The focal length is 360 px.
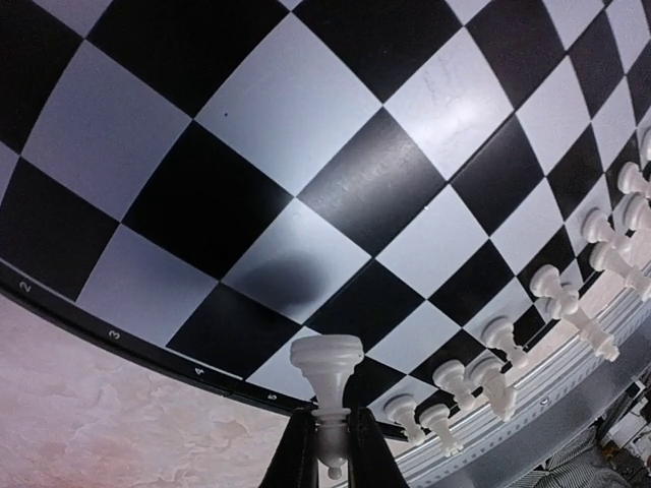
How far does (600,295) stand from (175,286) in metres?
0.28

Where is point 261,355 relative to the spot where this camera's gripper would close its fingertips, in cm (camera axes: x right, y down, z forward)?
(-2.3, -1.3, 2.2)

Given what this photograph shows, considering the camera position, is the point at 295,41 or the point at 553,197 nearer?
the point at 295,41

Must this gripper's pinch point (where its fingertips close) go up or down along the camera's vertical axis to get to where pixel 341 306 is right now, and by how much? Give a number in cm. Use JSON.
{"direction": "up", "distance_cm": 3.1}

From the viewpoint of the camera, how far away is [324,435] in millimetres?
82

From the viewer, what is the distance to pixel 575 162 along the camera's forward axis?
0.372 feet

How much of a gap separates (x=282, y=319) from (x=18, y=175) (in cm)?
8.6

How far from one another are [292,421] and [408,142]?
0.254ft

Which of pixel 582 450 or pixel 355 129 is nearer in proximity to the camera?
pixel 355 129

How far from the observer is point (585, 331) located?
0.14 meters

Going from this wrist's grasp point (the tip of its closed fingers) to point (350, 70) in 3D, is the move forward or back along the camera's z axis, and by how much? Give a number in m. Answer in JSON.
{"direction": "back", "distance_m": 0.018}

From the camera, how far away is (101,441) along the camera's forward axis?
0.14 metres

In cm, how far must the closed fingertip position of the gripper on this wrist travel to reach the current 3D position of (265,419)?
8.7

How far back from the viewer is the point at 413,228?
0.347 ft

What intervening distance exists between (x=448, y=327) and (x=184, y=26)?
0.14 m

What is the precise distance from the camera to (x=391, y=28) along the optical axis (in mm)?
73

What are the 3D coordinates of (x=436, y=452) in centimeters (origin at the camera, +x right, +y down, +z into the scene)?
(9.6, 18.2, 26.8)

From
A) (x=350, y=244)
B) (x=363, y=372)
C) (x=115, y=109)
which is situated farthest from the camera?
(x=363, y=372)

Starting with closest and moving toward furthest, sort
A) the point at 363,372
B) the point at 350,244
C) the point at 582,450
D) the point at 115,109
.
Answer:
the point at 115,109 < the point at 350,244 < the point at 363,372 < the point at 582,450

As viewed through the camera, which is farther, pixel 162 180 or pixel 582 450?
pixel 582 450

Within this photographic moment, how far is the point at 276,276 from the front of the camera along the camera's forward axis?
10.0cm

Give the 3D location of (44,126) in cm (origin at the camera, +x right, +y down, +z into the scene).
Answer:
(-6.4, -2.7, 6.0)

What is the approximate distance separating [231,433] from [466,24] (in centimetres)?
19.8

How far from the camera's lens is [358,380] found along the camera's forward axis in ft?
0.46

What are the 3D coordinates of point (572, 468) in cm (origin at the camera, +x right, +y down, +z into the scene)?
(65.8, 60.0, 67.3)

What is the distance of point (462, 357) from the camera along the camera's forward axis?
15.7cm

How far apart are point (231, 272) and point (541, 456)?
0.70 m
